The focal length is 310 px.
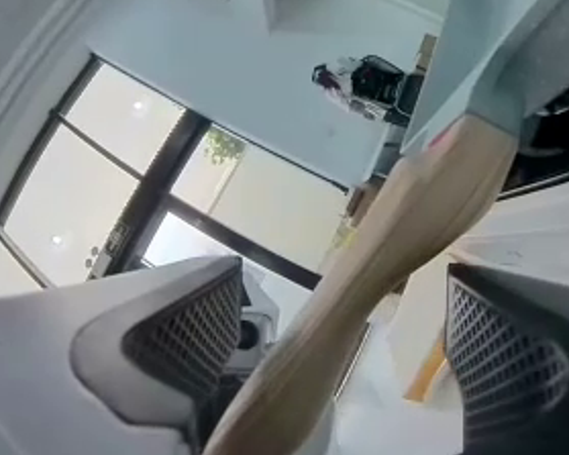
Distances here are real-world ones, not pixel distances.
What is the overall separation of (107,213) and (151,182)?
613 millimetres

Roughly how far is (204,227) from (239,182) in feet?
1.879

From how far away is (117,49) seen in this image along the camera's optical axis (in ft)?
10.188

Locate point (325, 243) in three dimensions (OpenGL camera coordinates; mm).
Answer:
(397, -168, -3130)

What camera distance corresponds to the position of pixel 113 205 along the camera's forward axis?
128.54 inches

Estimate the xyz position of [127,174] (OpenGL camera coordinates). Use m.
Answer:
(-1.717, 0.484, -3.263)

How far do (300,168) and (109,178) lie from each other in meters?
2.114

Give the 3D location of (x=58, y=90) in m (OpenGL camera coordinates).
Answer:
(-2.914, 1.440, -3.260)

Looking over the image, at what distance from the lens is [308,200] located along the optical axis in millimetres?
3146

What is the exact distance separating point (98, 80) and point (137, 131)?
970 mm

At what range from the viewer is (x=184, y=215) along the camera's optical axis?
10.671 ft

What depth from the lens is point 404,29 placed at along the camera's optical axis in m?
2.724

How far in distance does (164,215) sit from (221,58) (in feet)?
5.821

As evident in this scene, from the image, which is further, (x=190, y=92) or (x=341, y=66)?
(x=190, y=92)

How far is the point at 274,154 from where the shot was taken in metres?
3.107

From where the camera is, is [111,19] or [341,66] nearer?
[341,66]

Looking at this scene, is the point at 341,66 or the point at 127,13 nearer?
the point at 341,66

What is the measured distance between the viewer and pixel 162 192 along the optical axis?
3.234 meters

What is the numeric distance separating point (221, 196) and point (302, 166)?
903 millimetres

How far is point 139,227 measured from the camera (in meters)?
3.242

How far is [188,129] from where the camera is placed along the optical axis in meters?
3.210
